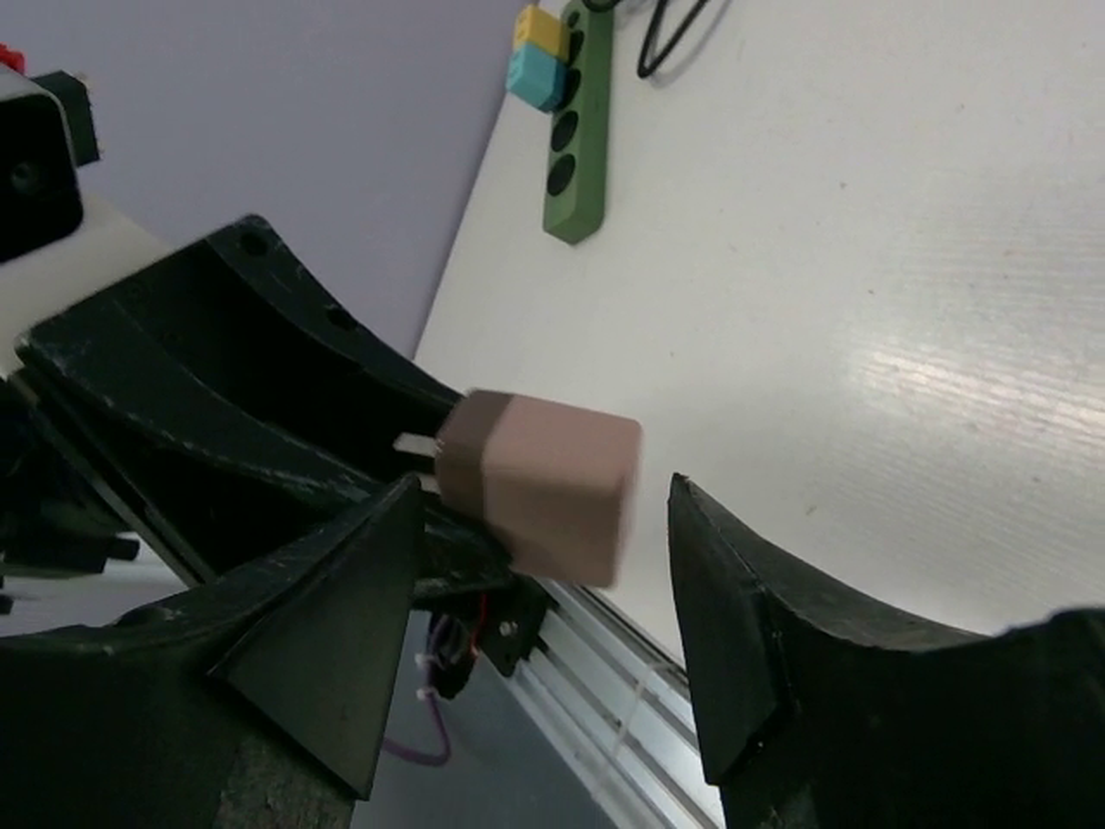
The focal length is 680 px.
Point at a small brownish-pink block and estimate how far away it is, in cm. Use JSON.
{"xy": [536, 467], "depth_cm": 14.6}
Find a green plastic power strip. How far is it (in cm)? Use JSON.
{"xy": [574, 182], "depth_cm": 54.1}
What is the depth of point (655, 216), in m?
0.494
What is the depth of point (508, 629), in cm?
49.3
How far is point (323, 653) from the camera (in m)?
0.092
